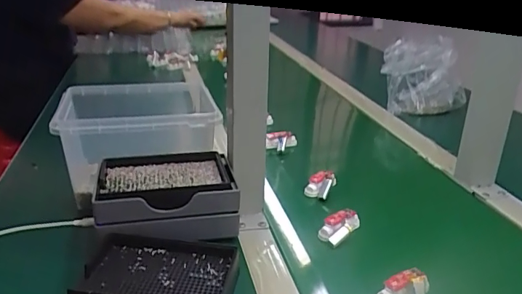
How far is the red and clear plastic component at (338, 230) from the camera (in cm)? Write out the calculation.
Edge pixels: (320, 240), (355, 211)
Real size ≈ 5.4 cm
Size in the image = √((355 − 320)² + (240 − 211)²) = 45 px
Focal length ≈ 460 px
Depth = focal length × real size / size in the image = 460 × 5.4 / 45 = 55.2 cm
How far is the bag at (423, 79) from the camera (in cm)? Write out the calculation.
Edge pixels: (387, 91), (465, 91)
Real size ≈ 16.1 cm
Size in the image = 465 − 387 = 78 px
Depth = focal length × real size / size in the image = 460 × 16.1 / 78 = 94.9 cm
